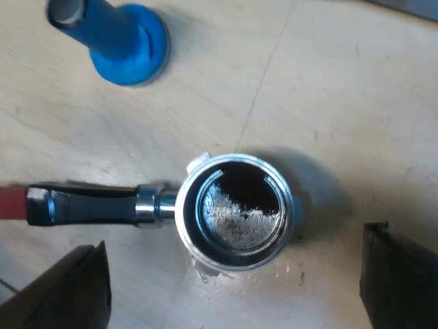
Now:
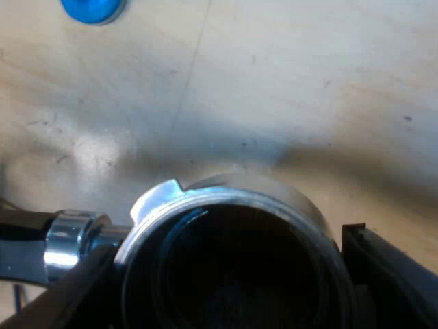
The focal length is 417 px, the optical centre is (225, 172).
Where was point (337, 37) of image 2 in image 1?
[424, 118]
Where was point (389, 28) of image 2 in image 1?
out of view
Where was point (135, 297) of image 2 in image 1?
on the gripper
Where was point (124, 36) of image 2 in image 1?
[160, 101]
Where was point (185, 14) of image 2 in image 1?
[235, 81]
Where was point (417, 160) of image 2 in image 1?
out of view
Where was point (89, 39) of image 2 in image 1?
[120, 102]
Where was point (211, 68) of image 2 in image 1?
[264, 144]
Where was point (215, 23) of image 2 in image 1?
[270, 93]
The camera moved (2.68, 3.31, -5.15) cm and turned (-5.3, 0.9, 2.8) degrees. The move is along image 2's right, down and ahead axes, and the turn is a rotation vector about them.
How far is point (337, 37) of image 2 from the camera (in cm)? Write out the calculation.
In image 1: (424, 118)
Lens distortion: small
Corrected for the turn = (424, 118) rotated by (5.3, -0.9, -2.8) degrees = (416, 69)
Parallax in x = 416 - 337 = 79 px
Pixels from centre = 416 - 225 = 191 px
Depth = (focal length * move right - pixels from centre * move ahead) / parallax = (417 * 2.68 - 191 * (-5.15)) / 79 = (1117.56 - (-983.65)) / 79 = 2101.21 / 79 = 26.6 cm
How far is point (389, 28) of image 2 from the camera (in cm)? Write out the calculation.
In image 1: out of view, so can't triangulate
Depth by eye: about 26.1 cm
